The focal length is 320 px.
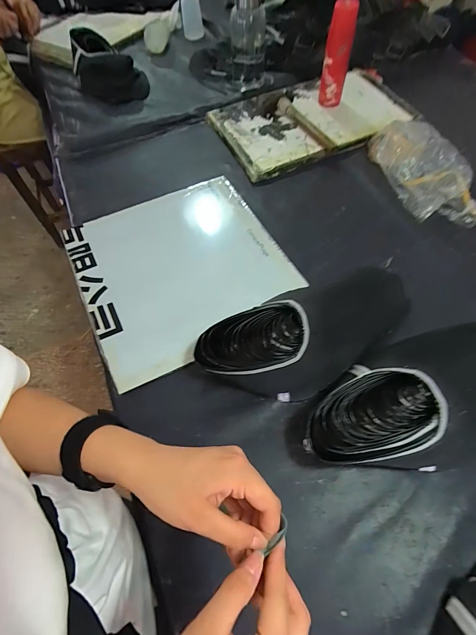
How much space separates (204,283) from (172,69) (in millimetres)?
756

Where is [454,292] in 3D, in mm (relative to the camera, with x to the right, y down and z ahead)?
(382, -39, 576)

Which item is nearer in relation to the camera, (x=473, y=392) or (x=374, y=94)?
(x=473, y=392)

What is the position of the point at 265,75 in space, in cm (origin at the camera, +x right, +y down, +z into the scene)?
(7.7, -66.2, 97.1)

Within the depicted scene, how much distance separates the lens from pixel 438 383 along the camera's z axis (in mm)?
390

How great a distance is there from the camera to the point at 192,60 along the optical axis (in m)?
1.085

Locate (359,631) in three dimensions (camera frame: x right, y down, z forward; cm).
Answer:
(13.7, 35.4, 32.7)

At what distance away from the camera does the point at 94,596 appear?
0.270m

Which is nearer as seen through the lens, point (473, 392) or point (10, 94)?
point (473, 392)

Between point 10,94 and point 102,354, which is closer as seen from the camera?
point 102,354

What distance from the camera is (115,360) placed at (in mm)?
531

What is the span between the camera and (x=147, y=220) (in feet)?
2.457

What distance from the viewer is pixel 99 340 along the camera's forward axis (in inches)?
21.76

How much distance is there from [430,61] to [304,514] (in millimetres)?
1287

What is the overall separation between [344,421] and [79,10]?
173.9 cm

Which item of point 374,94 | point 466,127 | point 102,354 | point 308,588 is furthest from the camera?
point 466,127

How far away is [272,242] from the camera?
2.149 feet

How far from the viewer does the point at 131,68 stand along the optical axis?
38.32 inches

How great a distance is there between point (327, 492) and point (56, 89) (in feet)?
4.245

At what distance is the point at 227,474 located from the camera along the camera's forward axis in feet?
0.731

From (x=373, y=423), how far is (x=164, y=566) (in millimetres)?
318

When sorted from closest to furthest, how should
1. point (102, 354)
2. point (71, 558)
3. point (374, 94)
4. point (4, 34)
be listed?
1. point (71, 558)
2. point (102, 354)
3. point (374, 94)
4. point (4, 34)

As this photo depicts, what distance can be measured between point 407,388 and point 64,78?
4.133 feet
